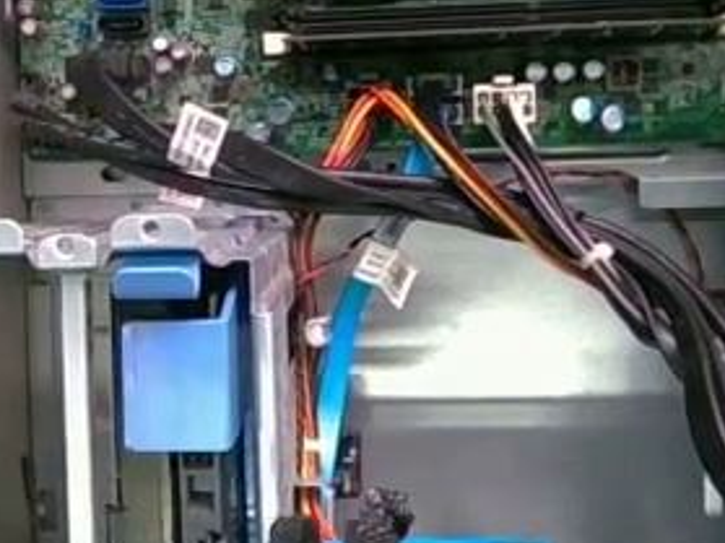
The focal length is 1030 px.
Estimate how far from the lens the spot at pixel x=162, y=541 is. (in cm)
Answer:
21.5 centimeters
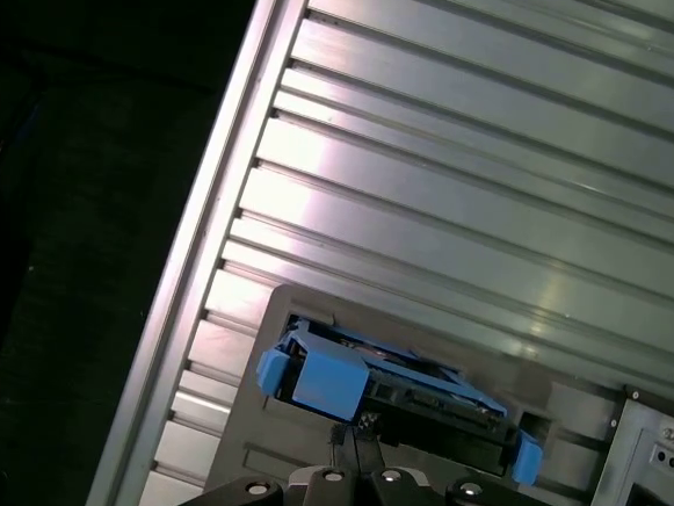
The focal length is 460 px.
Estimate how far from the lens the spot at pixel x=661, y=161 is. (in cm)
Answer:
35.0 centimeters
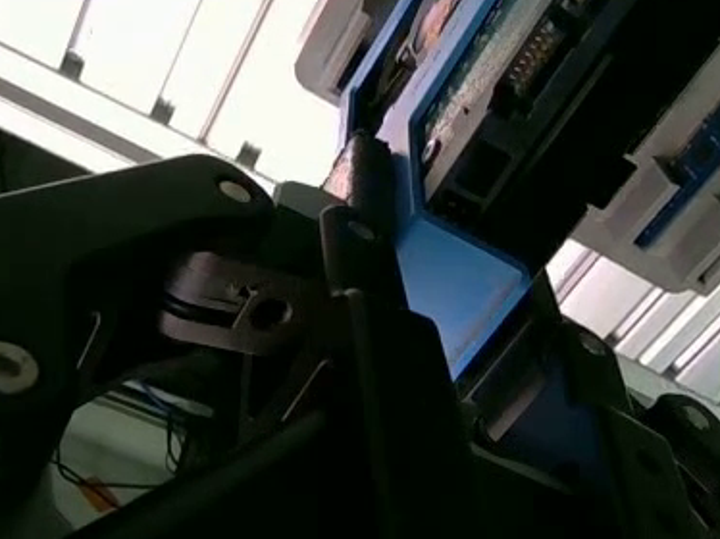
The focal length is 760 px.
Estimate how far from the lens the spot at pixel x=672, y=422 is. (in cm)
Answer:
11.7 centimeters
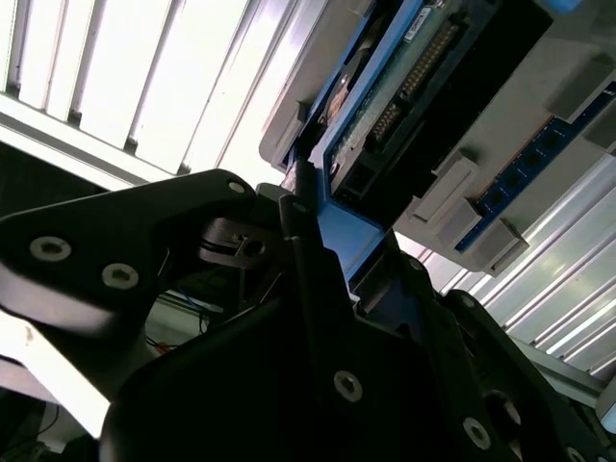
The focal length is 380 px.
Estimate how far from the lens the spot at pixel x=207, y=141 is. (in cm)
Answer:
26.7 centimeters
